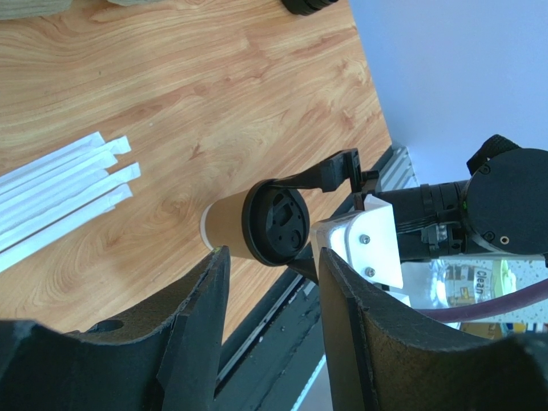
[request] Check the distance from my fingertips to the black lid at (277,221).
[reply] 0.209 metres
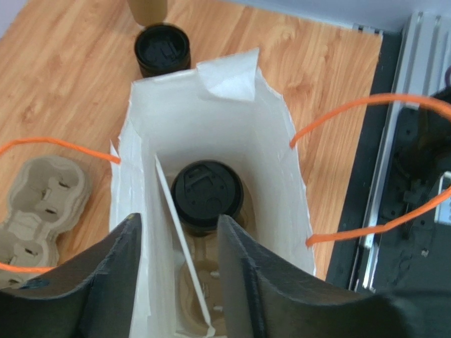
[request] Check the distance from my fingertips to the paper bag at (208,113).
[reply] 0.205 metres
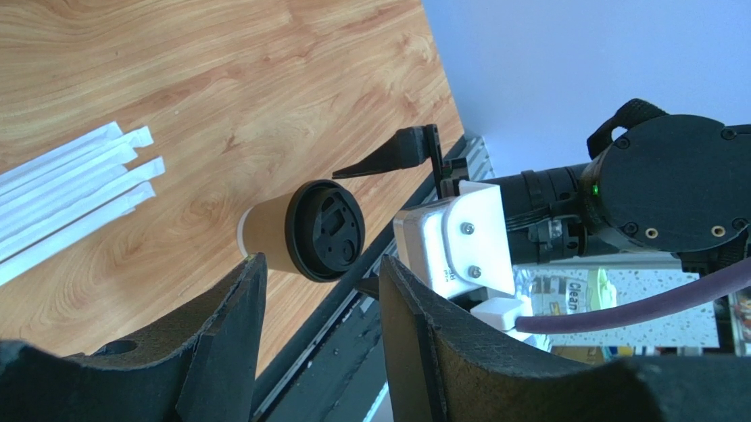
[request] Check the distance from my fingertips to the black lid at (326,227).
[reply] 0.215 metres
